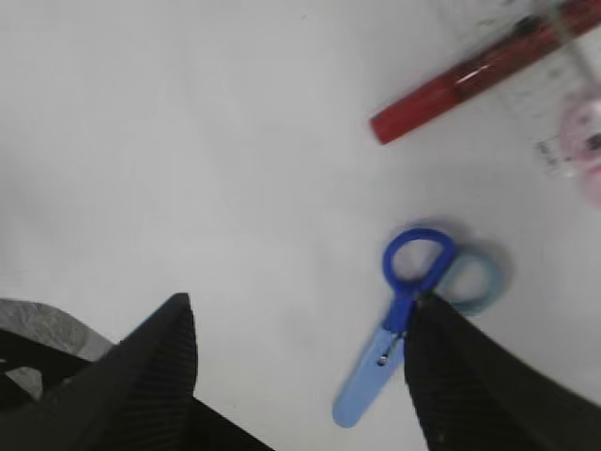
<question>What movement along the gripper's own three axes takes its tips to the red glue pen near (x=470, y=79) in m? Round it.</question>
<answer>0.06 m right, 0.05 m up, 0.07 m forward</answer>
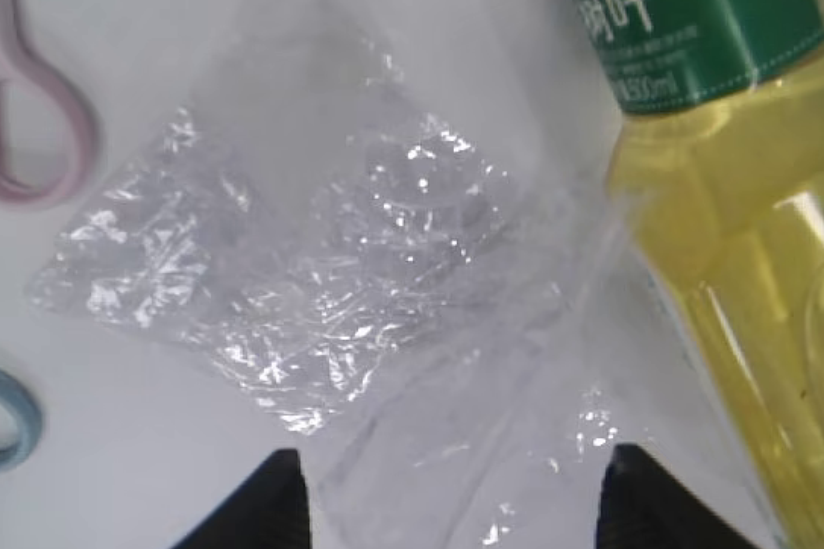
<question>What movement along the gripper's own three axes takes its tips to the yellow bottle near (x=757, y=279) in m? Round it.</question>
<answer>0.05 m right, 0.02 m up, 0.02 m forward</answer>
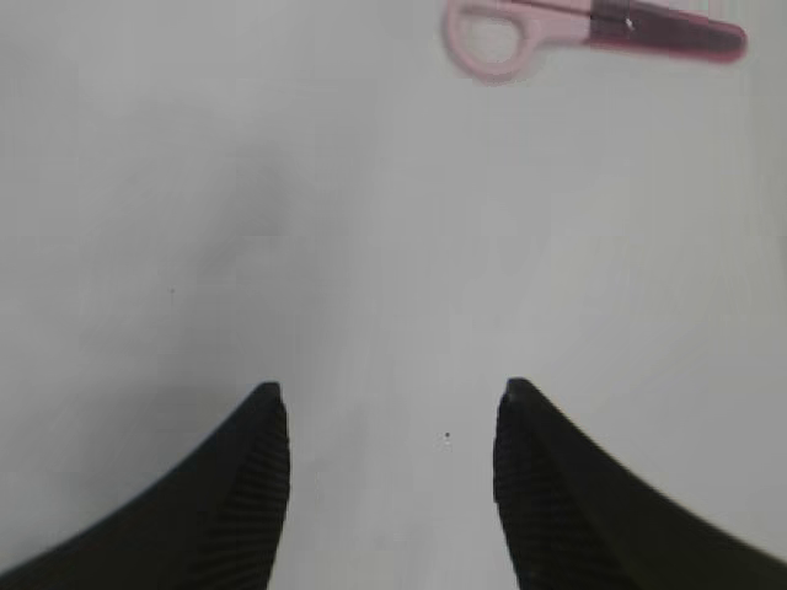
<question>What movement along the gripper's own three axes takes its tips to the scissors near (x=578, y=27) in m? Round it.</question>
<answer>0.07 m right, 0.06 m up, 0.14 m forward</answer>
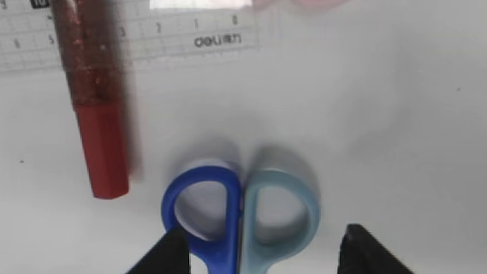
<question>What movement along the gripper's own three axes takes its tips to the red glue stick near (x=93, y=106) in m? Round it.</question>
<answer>0.05 m left, 0.03 m up, 0.02 m forward</answer>
